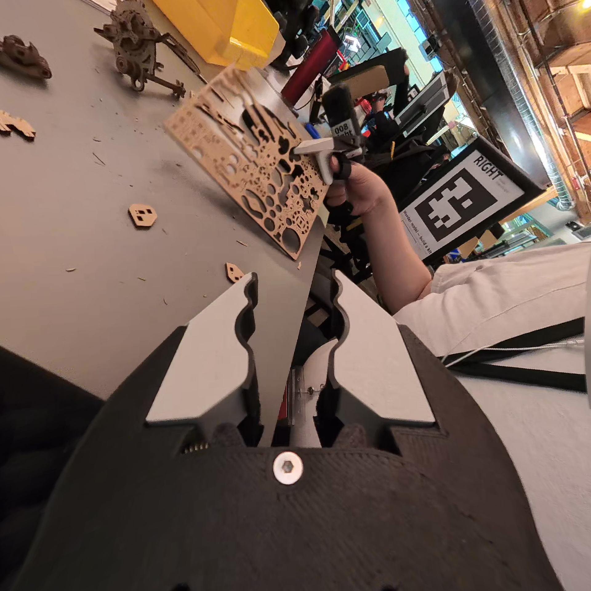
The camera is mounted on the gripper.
Question: Between pixel [323, 301] and pixel [547, 326], how far is it?
(A) 198 millimetres
(B) 359 millimetres
Answer: B

Question: What depth would a depth sensor at the camera report for pixel [64, 273]?
(A) 133 millimetres
(B) 32 millimetres
(C) 65 millimetres
(D) 16 millimetres
Answer: A

Question: Range to pixel [55, 67]?
(A) 132 millimetres
(B) 194 millimetres
Answer: B

Question: Give me the range from the camera to pixel [547, 326].
(A) 700 millimetres
(B) 404 millimetres
(C) 233 millimetres
(D) 134 millimetres
Answer: C

Question: camera to pixel [486, 45] longer than camera to pixel [195, 52]?
(A) Yes
(B) No
Answer: A

Question: I'd like the distance from the camera to pixel [323, 301].
(A) 305 millimetres
(B) 546 millimetres
Answer: B

